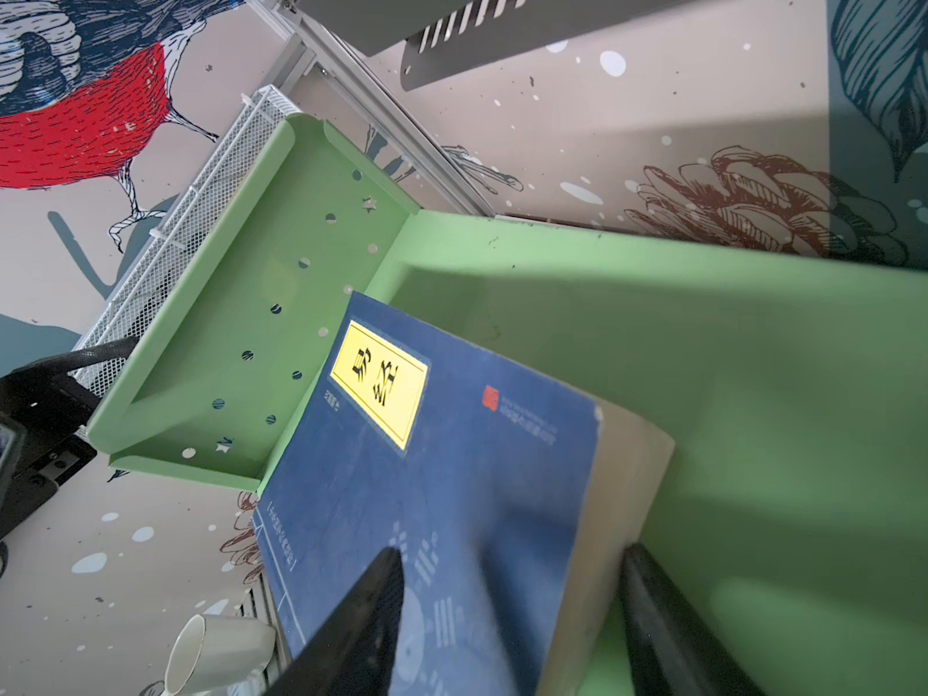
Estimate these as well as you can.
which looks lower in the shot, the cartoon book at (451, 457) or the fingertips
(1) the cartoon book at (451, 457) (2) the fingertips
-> (2) the fingertips
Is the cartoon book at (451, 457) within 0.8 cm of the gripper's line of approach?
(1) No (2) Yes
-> (1) No
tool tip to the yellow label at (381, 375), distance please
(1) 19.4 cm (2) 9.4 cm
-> (2) 9.4 cm
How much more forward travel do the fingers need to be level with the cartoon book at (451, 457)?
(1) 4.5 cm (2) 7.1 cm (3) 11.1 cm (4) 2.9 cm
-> (4) 2.9 cm
